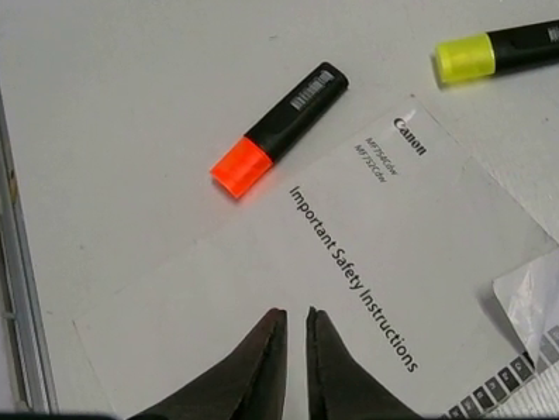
Estimate the distance from the camera to the booklet @ <390, 269>. A rough figure will do. Write numbers in words.
Answer: twelve inches
Where along the depth axis is the surface at <427, 320>, counting from the camera? A rough figure will do. Write numbers in words.
Answer: eleven inches
Checking: how far is the surface at <235, 110> from my camera right now? A rough figure will do. Write numbers in words.
Answer: fifteen inches
What is the distance between the camera and the surface at <321, 9>? A rough figure will do. Write numbers in words.
Answer: fifteen inches
Tell me which of the surface at <480, 282> and the surface at <158, 336> is more distant from the lens.
Answer: the surface at <158, 336>
How much distance lies between the surface at <480, 282> and the surface at <235, 110>, point to point? A rough figure will do. Write numbers in words.
Answer: eight inches
If I drew a straight line from the surface at <180, 269> to the booklet @ <390, 269>, how long would it be? A rough figure will do. Write numbers in words.
Answer: five inches
How far is the surface at <442, 9> from where the picture was taken? A rough figure will do. Write numbers in words.
Answer: fifteen inches
